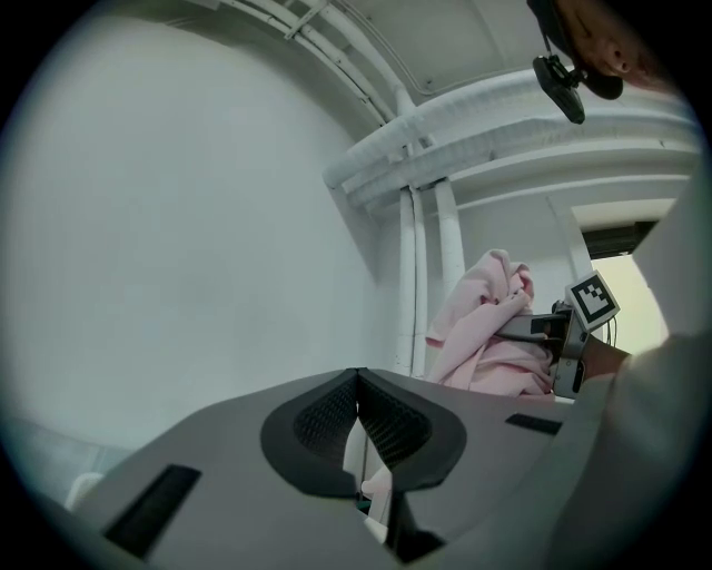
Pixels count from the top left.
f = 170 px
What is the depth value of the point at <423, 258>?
68.6 cm
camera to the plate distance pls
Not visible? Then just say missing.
missing
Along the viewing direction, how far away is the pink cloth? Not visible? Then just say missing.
19.3 cm
